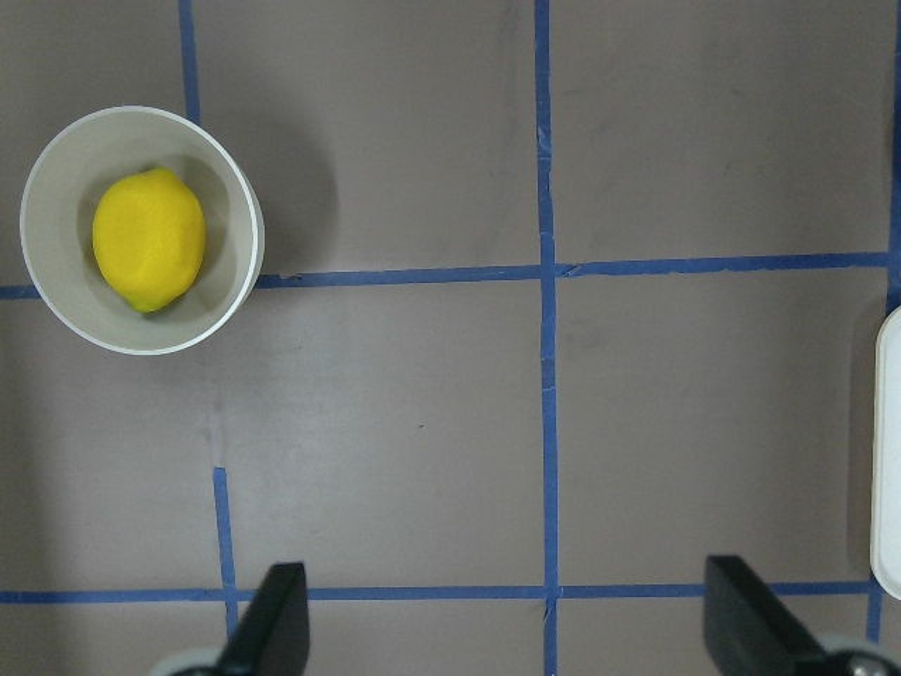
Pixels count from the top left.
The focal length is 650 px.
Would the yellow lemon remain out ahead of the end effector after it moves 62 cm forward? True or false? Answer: False
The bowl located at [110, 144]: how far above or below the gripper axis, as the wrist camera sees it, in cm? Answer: Up by 15.2 cm
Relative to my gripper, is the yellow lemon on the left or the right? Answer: Left
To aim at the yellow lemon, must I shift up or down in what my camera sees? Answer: Up
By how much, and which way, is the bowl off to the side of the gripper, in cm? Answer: Left by 23.2 cm
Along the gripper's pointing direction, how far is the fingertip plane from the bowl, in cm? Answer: 27.6 cm
